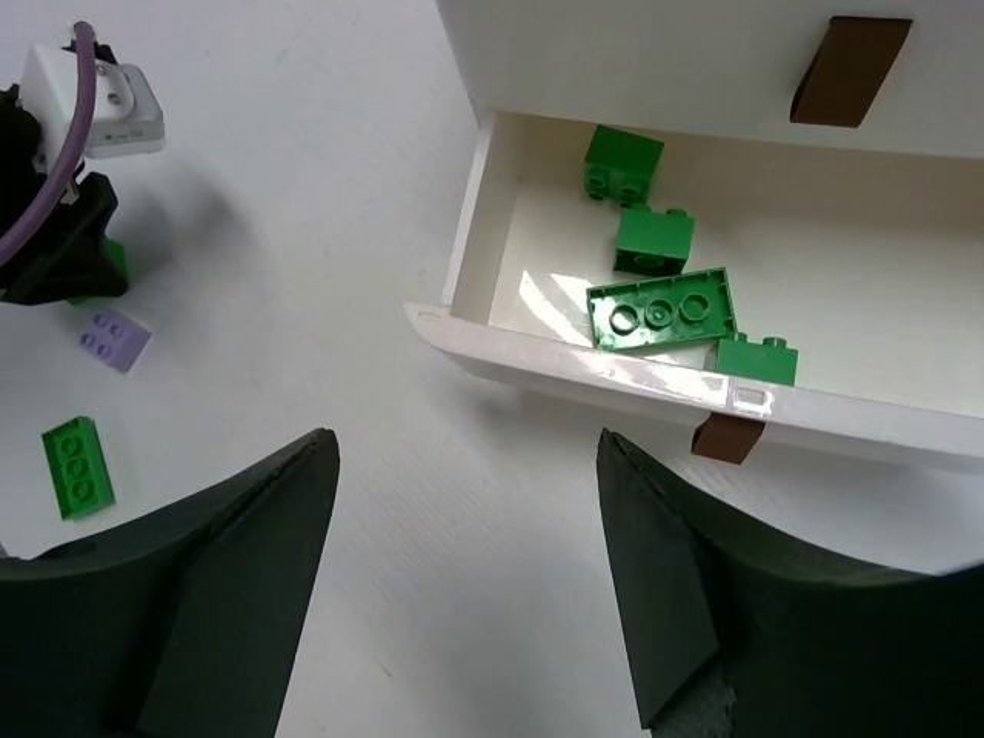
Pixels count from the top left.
To shift the view from the purple lego at [114, 339] toward the green lego at [668, 311], should the camera pan right or left?
Right
If the arm drove the camera straight at either of the purple lego at [114, 339] or the green lego at [668, 311] at the same speed, which would leave more time to stop before impact?
The purple lego
If one person said the green lego at [668, 311] is left of the purple lego at [114, 339] and another said the purple lego at [114, 339] is left of the green lego at [668, 311], which claim would be wrong, the second claim or the first claim?
The first claim
A list sorted from nearest to farthest from the camera puts the purple lego at [114, 339] before the square dark green brick at [654, 239]. Is that order correct or wrong?
Wrong
